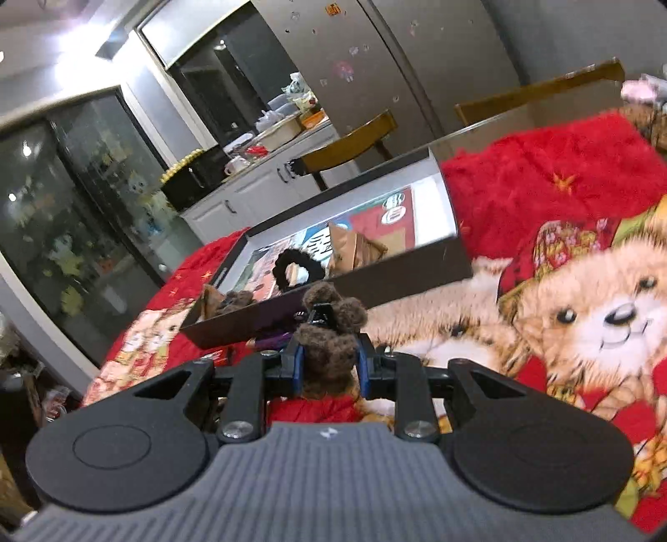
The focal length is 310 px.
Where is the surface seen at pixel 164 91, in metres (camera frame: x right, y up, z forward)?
(-1.351, 1.420, 1.999)

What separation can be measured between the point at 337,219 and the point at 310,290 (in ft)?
0.903

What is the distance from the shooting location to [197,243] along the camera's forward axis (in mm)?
2433

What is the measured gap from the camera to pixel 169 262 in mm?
2165

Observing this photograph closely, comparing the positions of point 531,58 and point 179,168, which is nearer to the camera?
point 531,58

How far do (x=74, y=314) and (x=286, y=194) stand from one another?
1.536 m

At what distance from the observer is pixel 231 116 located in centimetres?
221.0

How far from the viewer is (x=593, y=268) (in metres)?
0.149

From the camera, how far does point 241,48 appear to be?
1850 millimetres

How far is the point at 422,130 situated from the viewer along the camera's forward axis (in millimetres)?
1305

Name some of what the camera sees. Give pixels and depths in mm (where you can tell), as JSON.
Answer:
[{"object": "brown fuzzy hair clip", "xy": [329, 337], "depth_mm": 131}, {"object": "black scrunchie", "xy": [298, 267]}, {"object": "black shallow box", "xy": [417, 267], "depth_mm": 219}]

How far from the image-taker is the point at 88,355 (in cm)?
131.8

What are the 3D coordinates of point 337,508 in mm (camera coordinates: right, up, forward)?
(1, -37, 37)

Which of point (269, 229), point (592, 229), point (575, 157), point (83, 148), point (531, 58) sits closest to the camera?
point (592, 229)

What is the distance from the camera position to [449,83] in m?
1.155

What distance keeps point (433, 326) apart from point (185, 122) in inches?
102.21

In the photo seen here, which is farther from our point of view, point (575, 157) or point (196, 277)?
point (196, 277)

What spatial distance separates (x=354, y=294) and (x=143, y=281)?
210.3 centimetres
